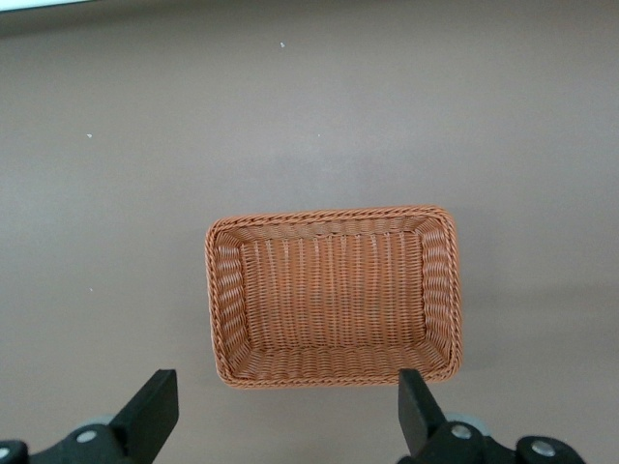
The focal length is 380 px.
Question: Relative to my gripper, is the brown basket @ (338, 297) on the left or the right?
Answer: right

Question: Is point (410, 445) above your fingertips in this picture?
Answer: no

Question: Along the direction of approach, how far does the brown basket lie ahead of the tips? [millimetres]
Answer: 408

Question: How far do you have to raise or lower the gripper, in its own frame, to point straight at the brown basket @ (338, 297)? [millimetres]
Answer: down: 68

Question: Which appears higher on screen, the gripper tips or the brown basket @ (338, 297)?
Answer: the brown basket @ (338, 297)

